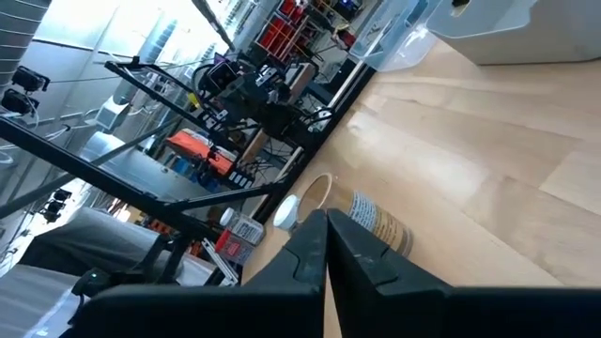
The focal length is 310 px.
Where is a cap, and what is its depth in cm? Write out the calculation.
Location: (286, 212)
Edge pixels: (282, 229), (291, 195)
Size in the image = √((291 - 282)² + (229 - 195)²) = 35 px
Physical size ≈ 4.4 cm
Distance from the camera = focal length × physical size / size in the image = 310 × 4.4 / 35 = 39.0 cm
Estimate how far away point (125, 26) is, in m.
4.298
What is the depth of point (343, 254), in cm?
8.1
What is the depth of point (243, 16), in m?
4.813
